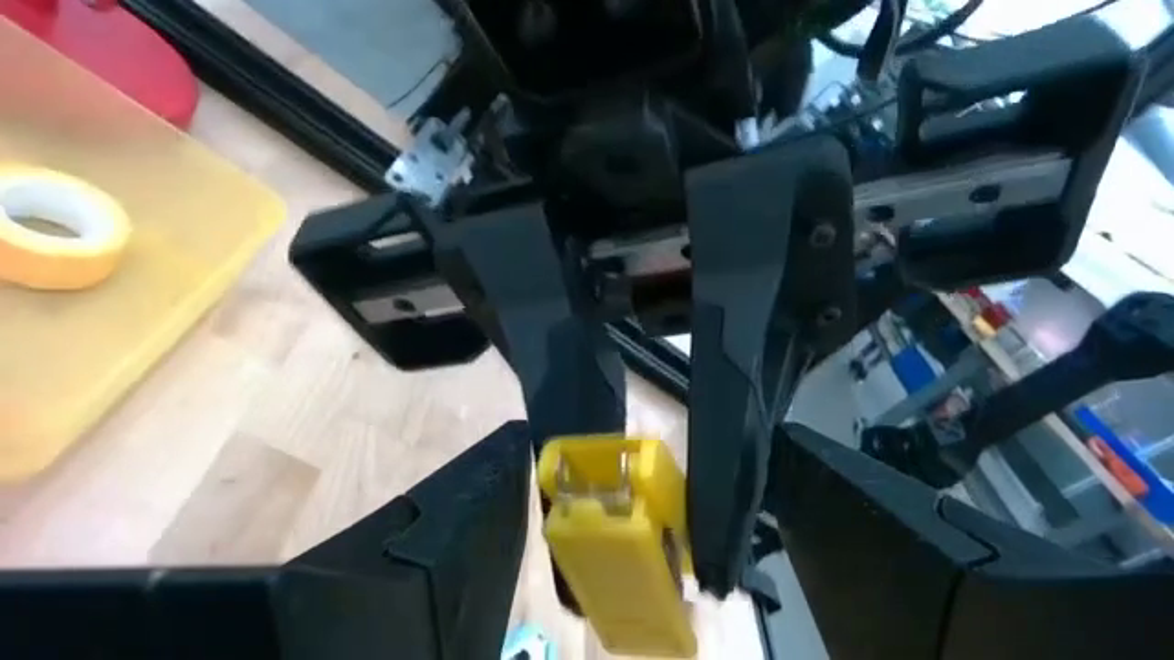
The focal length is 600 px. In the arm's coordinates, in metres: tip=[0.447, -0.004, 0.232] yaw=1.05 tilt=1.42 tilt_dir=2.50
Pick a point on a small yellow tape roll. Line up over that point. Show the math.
Small yellow tape roll: at (46, 263)
Going straight down, the gripper lands at: (646, 440)
Error right in the picture ≈ -0.185 m
Error up in the picture ≈ 0.169 m
Picture right, in the arm's axes = (cos(yaw), sin(yaw)) = (cos(1.05), sin(1.05)) = (0.498, 0.867)
Picture up, in the arm's axes = (-sin(yaw), cos(yaw)) = (-0.867, 0.498)
Move = error right * picture right + error up * picture up = -0.185 * (0.498, 0.867) + 0.169 * (-0.867, 0.498) = (-0.239, -0.076) m
Target = tip + move = (0.447, -0.004) + (-0.239, -0.076) = (0.208, -0.080) m
Length of the move = sqrt((-0.239)^2 + (-0.076)^2) = 0.251 m
Lined up already (within 0.02 m)? 0.251 >= 0.02, so no
